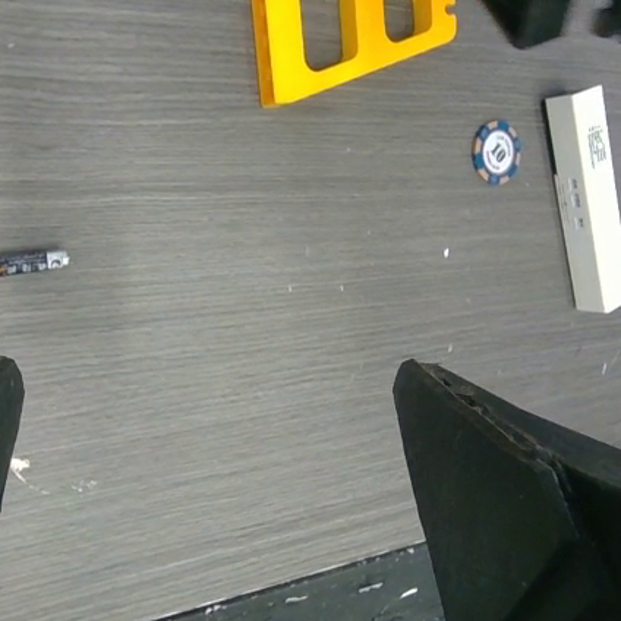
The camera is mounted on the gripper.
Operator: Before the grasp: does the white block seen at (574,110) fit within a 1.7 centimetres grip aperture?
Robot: no
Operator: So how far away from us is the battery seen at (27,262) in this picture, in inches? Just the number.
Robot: 11.1
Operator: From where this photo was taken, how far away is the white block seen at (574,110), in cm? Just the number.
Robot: 40.0
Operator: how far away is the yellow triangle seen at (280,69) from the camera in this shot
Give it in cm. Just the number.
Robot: 31.8
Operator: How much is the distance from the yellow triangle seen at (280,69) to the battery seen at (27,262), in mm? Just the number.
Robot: 157
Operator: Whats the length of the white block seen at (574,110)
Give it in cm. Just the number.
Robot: 14.9
